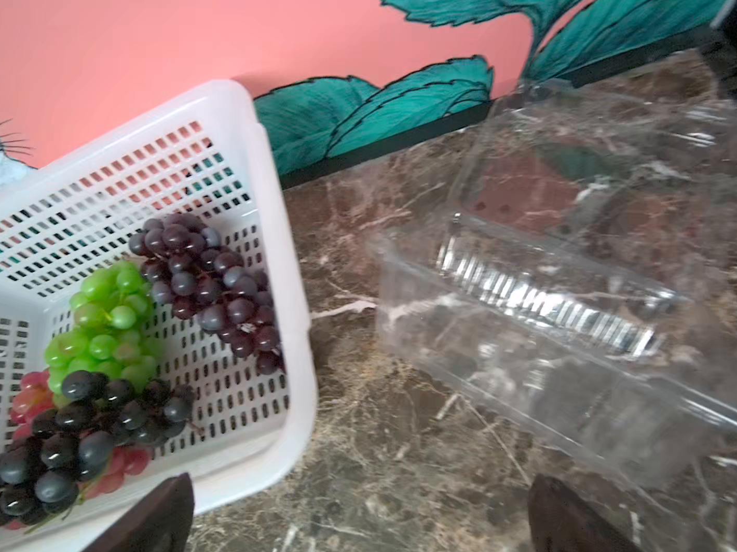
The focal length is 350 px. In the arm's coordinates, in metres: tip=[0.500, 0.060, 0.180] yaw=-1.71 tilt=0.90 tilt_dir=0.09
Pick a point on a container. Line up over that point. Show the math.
Container: at (546, 291)
Going straight down, the gripper lands at: (423, 472)
Gap right in the picture ≈ 0.097 m
Gap up in the picture ≈ 0.114 m
Picture right, in the arm's axes = (cos(yaw), sin(yaw)) = (cos(-1.71), sin(-1.71)) = (-0.139, -0.990)
Picture up, in the arm's axes = (-sin(yaw), cos(yaw)) = (0.990, -0.139)
Move = gap right · picture right + gap up · picture up = 0.097 · (-0.139, -0.990) + 0.114 · (0.990, -0.139) = (0.099, -0.112) m
Target = tip + move = (0.500, 0.060) + (0.099, -0.112) = (0.599, -0.052) m
Length of the move = √(0.099² + (-0.112)²) = 0.149 m
Lined up before moving (within 0.02 m)? 0.149 ≥ 0.02, so no
